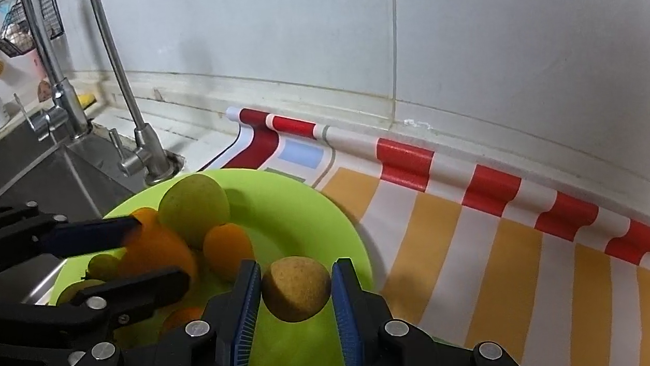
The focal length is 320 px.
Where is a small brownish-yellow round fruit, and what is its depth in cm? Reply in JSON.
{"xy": [295, 282], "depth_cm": 11.8}
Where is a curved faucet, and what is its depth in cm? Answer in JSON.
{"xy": [148, 156], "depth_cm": 30.3}
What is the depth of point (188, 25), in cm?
30.2
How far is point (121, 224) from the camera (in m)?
0.156
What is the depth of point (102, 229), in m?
0.145
